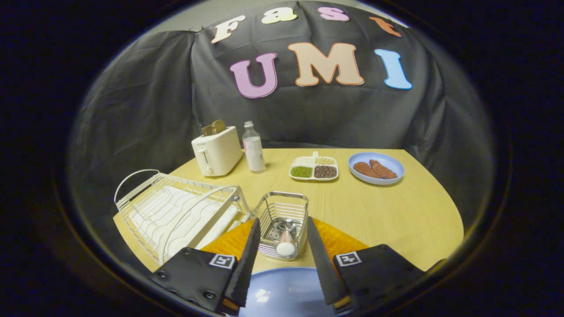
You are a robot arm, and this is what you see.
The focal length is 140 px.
<question>how far away is point x=177, y=194 from the camera in this shot
(Unit: m)</question>
<answer>around 0.378 m</answer>
<question>How far does point x=291, y=154 lie from the point of view of this shot? (Unit: m)</question>
<answer>around 0.605 m</answer>
<question>Please compare point x=188, y=143 and point x=175, y=193 and say which is nearer to the camera.</question>
<answer>point x=175, y=193</answer>
<question>Is point x=311, y=241 nearer the camera than point x=263, y=78 is? True or false?</question>
<answer>true</answer>
<question>I want to know how far point x=178, y=241 is from the camera. (Unit: m)</question>
<answer>around 0.205 m</answer>
<question>Based on this photo, what's the distance between point x=177, y=194 and point x=188, y=143? (Unit: m)</question>
<answer>around 0.638 m</answer>
